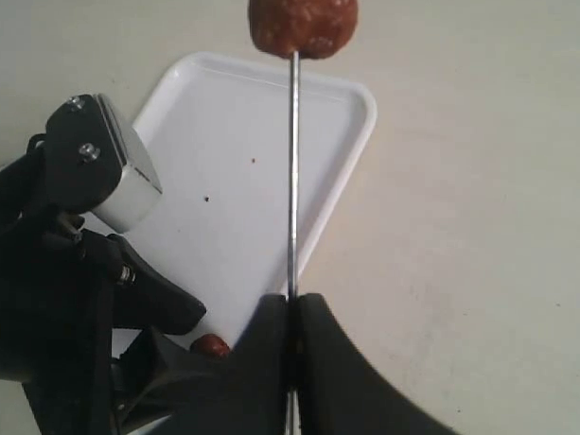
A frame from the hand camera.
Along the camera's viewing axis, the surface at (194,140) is 14.1 in out.
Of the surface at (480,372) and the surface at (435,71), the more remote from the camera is the surface at (435,71).
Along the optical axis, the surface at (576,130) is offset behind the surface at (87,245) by 2.4 in.
